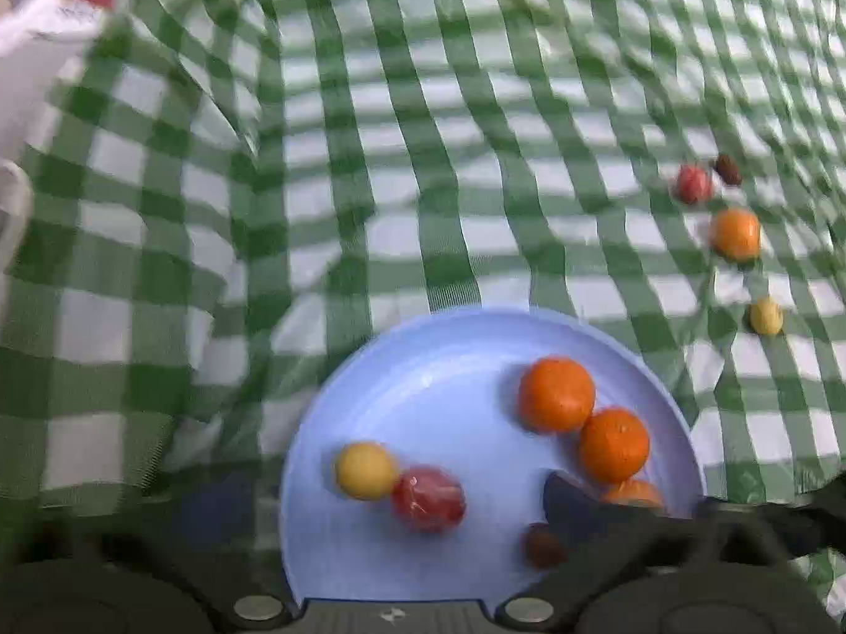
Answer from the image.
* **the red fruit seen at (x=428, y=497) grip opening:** 3.2 centimeters
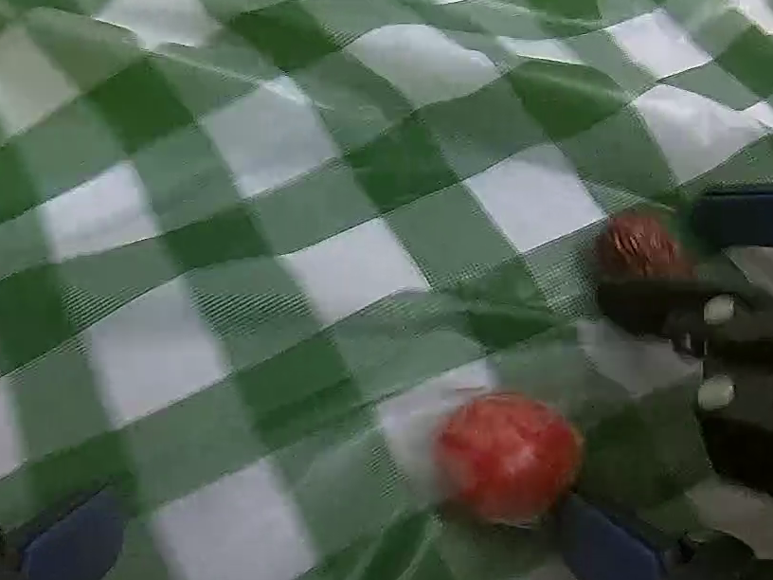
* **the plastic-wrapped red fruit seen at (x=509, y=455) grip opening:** 3.0 centimeters
